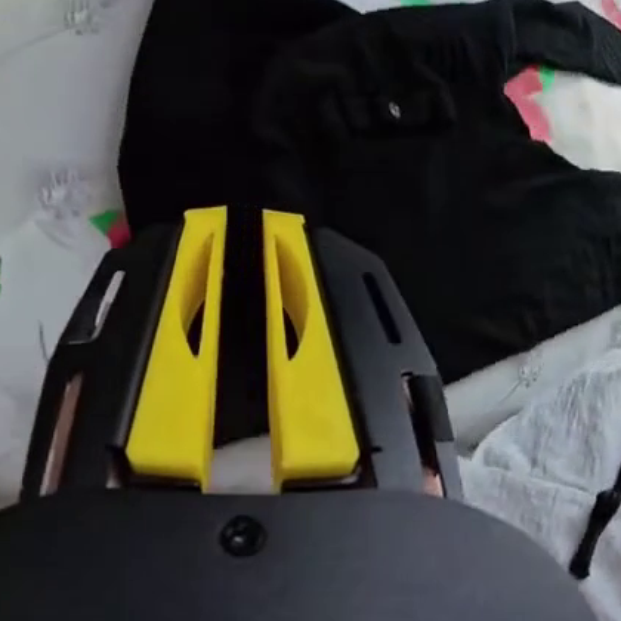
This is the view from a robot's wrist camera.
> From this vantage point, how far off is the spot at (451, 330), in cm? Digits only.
37.3
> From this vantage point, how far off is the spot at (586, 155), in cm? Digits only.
46.4
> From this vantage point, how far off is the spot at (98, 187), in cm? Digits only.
25.3
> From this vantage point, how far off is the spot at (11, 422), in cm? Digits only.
23.2
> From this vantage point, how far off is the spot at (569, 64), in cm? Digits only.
45.0
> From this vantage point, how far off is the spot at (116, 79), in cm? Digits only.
25.1
